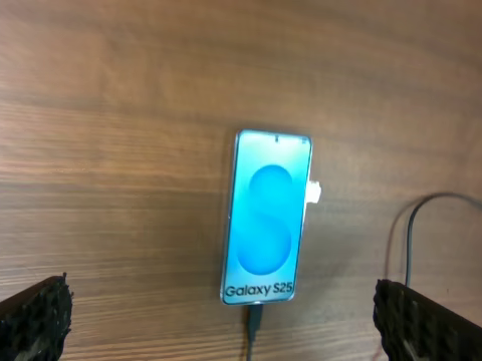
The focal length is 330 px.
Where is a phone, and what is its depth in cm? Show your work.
Location: (271, 164)
Edge pixels: (255, 303), (275, 133)
Apparent size = √((275 − 255)² + (303 − 133)²) = 171 px
Physical size ≈ 14.5 cm
Distance = focal length × physical size ÷ apparent size = 330 × 14.5 ÷ 171 = 28.0 cm
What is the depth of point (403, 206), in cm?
34.0
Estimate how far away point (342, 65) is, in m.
0.29
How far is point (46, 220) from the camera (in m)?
0.22
